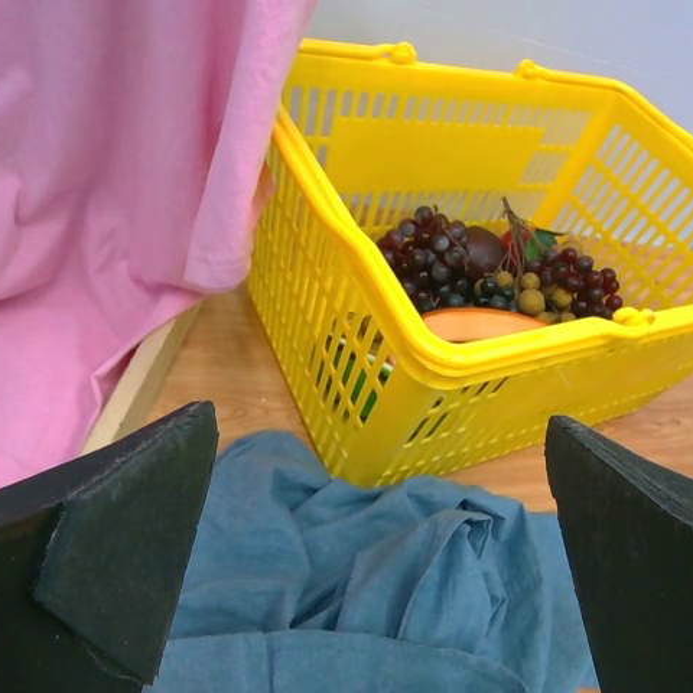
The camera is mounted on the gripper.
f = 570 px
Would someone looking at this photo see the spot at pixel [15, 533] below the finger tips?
yes
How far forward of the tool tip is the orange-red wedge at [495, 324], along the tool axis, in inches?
11.5
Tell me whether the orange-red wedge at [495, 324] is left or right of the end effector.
right
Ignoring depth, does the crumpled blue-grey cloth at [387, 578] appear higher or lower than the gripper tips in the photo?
lower
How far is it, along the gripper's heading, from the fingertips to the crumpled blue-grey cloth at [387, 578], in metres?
0.031
